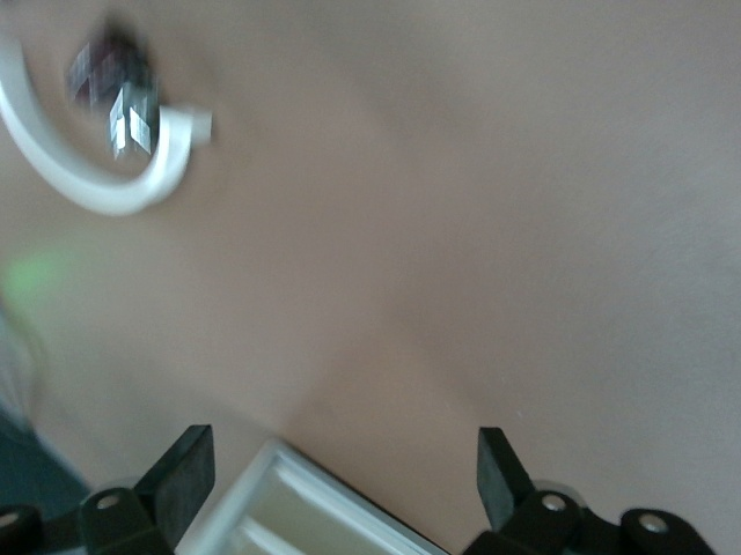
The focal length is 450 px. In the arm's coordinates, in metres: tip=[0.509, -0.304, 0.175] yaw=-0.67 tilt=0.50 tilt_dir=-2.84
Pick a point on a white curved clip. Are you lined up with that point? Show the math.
White curved clip: pixel (101, 191)
Spot straight below the gripper: (433, 254)
Offset right in the image ≈ -0.269 m
Offset up in the image ≈ 0.030 m
Image right, in the arm's axes = (cos(yaw), sin(yaw)) = (cos(-0.67), sin(-0.67)) = (0.784, -0.621)
Image up, in the arm's axes = (-sin(yaw), cos(yaw)) = (0.621, 0.784)
Move = offset right · image right + offset up · image up = -0.269 · (0.784, -0.621) + 0.030 · (0.621, 0.784) = (-0.192, 0.191) m
Goal = tip + move = (0.509, -0.304) + (-0.192, 0.191) = (0.317, -0.113) m
Distance to move = √((-0.192)² + 0.191²) = 0.271 m
Lined up (within 0.02 m)? 0.271 ≥ 0.02, so no
